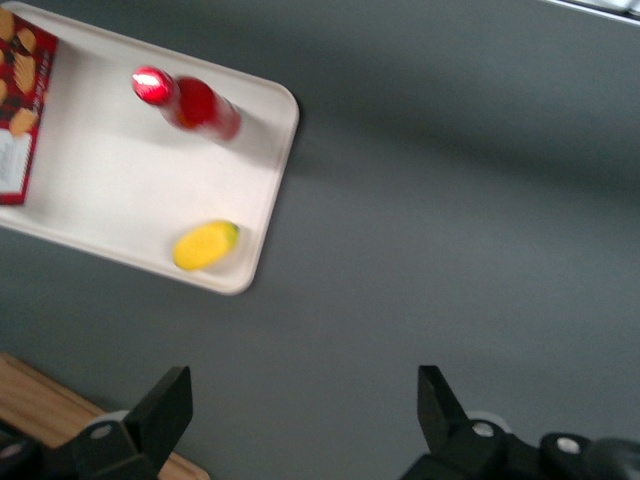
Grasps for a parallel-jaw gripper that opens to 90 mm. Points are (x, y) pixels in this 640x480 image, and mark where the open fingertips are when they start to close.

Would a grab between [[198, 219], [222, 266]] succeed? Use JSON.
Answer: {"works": true}

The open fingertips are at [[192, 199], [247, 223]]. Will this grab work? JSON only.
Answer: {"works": false, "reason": "slips"}

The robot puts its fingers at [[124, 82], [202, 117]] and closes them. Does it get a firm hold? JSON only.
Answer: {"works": true}

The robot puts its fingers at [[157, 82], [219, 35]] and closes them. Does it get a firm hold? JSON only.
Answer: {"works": false, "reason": "finger_hits_object"}

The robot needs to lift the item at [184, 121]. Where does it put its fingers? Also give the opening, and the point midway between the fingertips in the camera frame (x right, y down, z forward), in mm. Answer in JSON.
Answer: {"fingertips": [[167, 47], [168, 141]], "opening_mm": 73, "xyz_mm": [-125, -117, 306]}

